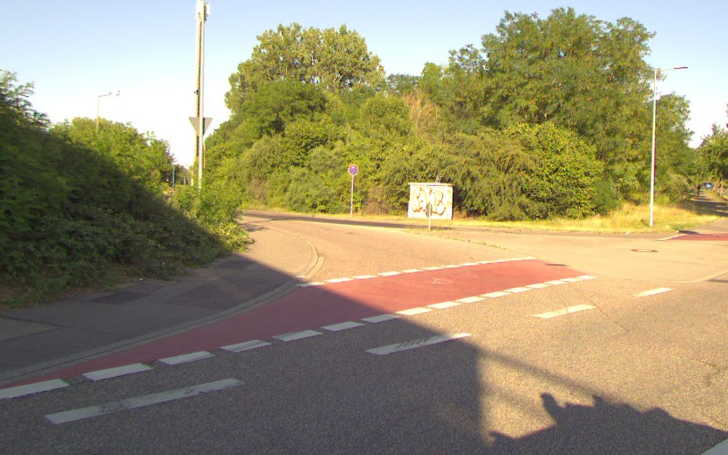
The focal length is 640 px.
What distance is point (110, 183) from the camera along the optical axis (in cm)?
1265

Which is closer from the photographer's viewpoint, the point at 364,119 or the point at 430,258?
the point at 430,258

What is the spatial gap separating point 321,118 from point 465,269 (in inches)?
1409

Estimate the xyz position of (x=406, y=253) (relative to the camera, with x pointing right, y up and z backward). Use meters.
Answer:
(1.06, -0.62, -15.86)

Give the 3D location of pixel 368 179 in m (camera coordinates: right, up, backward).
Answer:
(0.32, 3.06, -41.57)

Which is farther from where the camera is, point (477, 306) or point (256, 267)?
point (256, 267)

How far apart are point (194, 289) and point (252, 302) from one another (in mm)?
1213

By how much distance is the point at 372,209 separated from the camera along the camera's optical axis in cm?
4072

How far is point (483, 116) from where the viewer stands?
5294 centimetres

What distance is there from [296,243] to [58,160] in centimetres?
631

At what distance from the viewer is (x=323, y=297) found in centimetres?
959

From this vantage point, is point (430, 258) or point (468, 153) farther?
point (468, 153)

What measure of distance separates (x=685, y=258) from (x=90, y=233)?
47.0 feet

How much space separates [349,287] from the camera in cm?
1046

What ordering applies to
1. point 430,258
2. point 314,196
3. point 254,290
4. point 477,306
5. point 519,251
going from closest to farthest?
1. point 477,306
2. point 254,290
3. point 430,258
4. point 519,251
5. point 314,196

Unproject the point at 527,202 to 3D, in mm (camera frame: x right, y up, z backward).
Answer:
(9369, 1376, -36310)

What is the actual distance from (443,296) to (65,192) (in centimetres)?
664

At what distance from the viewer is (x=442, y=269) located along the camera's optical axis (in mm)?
13121

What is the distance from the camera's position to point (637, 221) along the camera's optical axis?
3473cm

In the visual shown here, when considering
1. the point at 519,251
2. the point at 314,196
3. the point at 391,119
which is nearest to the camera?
the point at 519,251

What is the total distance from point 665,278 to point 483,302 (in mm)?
5270

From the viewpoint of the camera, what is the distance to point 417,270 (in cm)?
1275

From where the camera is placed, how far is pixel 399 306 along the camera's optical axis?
8.92 m
